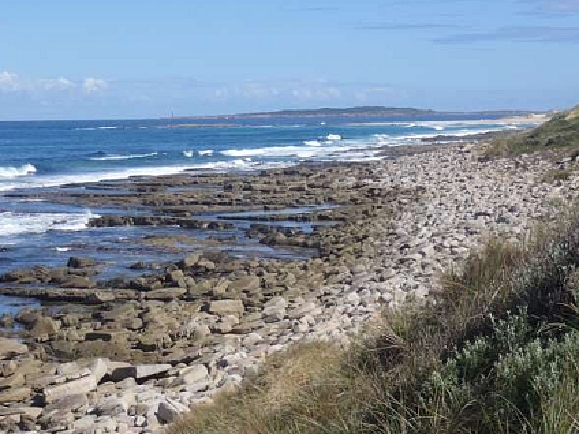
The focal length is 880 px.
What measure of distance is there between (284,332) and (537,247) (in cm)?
715

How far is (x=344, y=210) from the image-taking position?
29021 millimetres

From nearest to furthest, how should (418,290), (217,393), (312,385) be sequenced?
(312,385), (217,393), (418,290)

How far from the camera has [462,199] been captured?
26.1 metres

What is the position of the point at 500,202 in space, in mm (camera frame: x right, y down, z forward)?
(5548, -368, 23350)

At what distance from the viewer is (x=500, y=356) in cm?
396

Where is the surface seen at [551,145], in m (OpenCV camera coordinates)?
(11.77, -3.21, 40.18)

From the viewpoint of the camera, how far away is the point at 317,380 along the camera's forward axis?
5416mm

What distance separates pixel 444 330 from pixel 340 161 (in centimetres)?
4996

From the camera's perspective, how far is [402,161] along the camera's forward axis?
49.3 metres

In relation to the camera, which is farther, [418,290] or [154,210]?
[154,210]

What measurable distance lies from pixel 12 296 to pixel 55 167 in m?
39.4

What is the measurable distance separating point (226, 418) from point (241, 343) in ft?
20.7

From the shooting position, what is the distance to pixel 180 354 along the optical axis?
41.1 ft

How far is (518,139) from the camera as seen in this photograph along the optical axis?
46326 mm

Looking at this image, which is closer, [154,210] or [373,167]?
[154,210]

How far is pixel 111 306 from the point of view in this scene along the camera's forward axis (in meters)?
16.2

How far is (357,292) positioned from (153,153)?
196 ft

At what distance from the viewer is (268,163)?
57992 mm

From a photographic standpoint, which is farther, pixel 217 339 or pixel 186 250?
pixel 186 250

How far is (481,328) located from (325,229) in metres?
20.2

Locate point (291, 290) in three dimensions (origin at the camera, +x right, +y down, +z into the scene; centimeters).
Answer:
(4, 137, 1641)

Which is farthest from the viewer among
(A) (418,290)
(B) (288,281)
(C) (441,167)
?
(C) (441,167)
